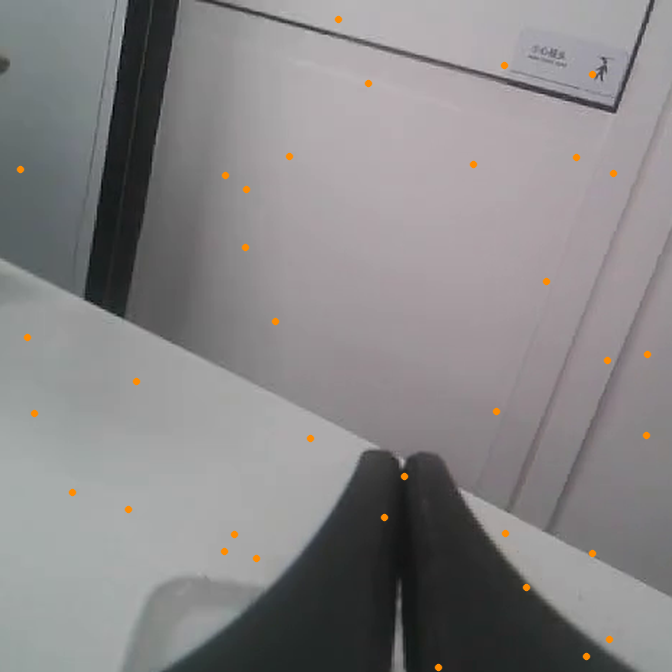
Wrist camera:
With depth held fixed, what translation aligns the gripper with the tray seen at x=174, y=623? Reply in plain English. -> 13.0 cm to the left and 24.4 cm down, then it's aligned.
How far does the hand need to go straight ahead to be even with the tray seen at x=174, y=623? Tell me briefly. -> 23.2 cm forward.
